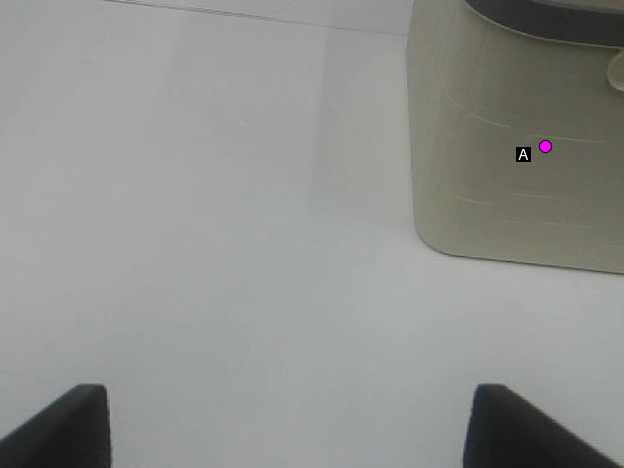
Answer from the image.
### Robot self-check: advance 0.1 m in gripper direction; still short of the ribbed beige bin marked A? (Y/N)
Y

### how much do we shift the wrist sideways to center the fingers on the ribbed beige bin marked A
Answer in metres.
right 0.164

